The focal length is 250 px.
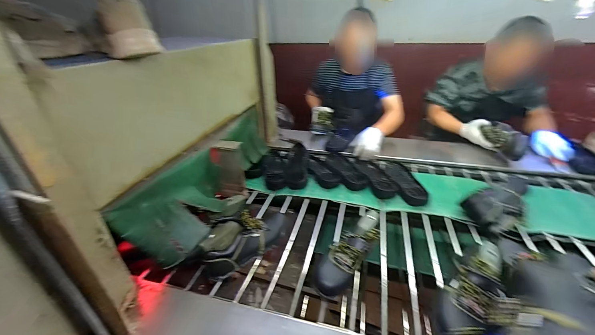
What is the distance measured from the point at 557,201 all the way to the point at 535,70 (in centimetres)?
66.7

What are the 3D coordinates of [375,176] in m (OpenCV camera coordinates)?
(0.311, 0.038, 1.010)

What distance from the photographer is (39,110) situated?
0.405m

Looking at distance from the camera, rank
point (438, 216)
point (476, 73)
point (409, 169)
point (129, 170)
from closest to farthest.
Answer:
point (129, 170)
point (438, 216)
point (409, 169)
point (476, 73)

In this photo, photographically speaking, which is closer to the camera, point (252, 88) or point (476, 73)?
point (252, 88)

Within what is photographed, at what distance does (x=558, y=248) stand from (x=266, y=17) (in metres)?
1.302

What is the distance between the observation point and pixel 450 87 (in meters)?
1.370

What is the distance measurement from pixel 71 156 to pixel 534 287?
79.2cm

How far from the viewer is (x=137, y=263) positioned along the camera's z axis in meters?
0.640

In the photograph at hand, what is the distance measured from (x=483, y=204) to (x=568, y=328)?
0.532 meters

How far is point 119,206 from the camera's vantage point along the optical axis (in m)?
0.554

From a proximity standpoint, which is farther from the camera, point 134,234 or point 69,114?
point 134,234

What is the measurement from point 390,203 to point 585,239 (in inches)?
23.09

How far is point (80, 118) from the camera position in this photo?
47.0cm

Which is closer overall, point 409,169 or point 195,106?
point 195,106

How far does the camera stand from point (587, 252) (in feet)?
2.335

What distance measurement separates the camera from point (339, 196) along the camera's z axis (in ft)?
3.183

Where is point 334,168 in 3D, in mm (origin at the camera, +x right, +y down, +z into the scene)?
(159, 6, 1074)

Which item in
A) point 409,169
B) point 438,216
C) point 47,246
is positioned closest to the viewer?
point 47,246

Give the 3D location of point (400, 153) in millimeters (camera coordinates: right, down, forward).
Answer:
(604, -83, 1482)

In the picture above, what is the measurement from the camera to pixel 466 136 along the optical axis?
4.031 feet

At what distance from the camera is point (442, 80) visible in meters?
1.377

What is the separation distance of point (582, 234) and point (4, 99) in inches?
56.17
